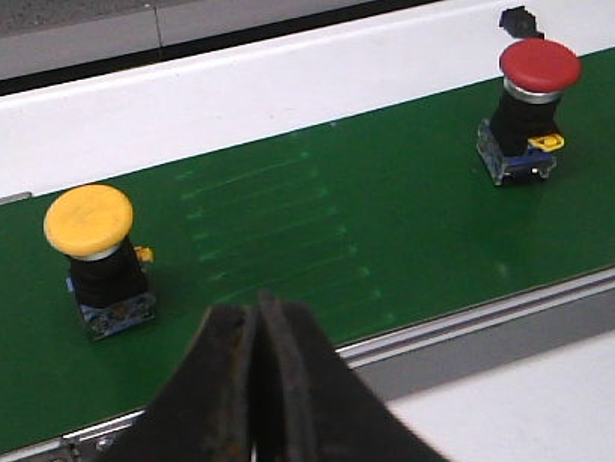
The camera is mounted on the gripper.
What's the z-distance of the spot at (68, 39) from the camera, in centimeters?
55.5
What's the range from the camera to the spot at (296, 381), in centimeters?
9.2
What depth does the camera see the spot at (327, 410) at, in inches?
3.3
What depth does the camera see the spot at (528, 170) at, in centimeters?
40.8
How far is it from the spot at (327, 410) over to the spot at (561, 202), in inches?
13.9
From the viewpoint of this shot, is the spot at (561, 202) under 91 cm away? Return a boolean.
true
